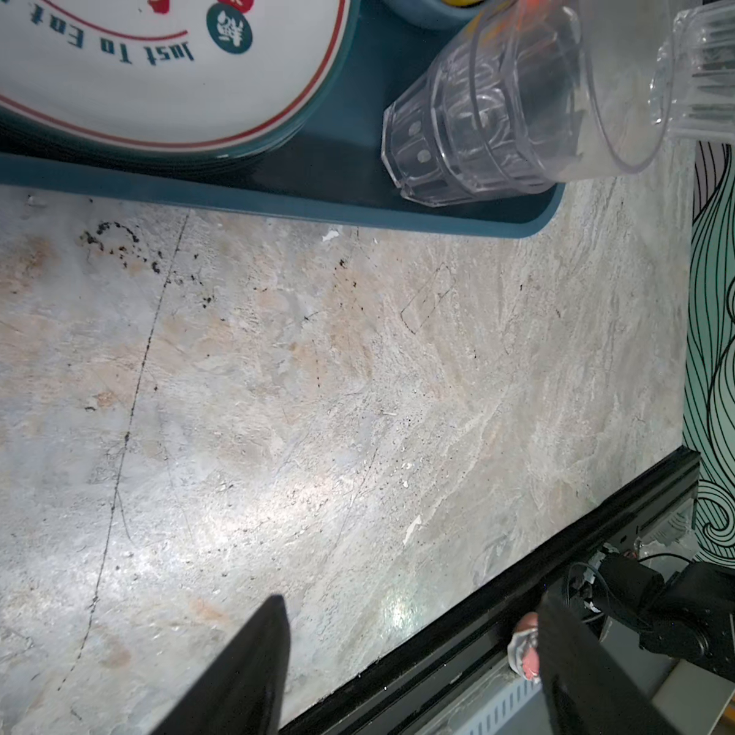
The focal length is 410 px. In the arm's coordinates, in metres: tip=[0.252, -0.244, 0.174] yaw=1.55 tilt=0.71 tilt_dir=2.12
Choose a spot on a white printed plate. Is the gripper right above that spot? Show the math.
White printed plate: pixel (88, 63)
Where the gripper would land: (229, 449)
Gap right in the picture ≈ -0.050 m
Gap up in the picture ≈ 0.154 m
Picture right, in the arm's axes = (cos(yaw), sin(yaw)) = (cos(1.55), sin(1.55)) = (0.021, 1.000)
Picture up, in the arm's axes = (-sin(yaw), cos(yaw)) = (-1.000, 0.021)
Move = gap right × picture right + gap up × picture up = -0.050 × (0.021, 1.000) + 0.154 × (-1.000, 0.021) = (-0.155, -0.047) m
New position = tip + move = (0.252, -0.244) + (-0.155, -0.047) = (0.097, -0.291) m
Distance to move = √((-0.155)² + (-0.047)²) = 0.162 m
Lined up (within 0.02 m)? 0.162 ≥ 0.02, so no
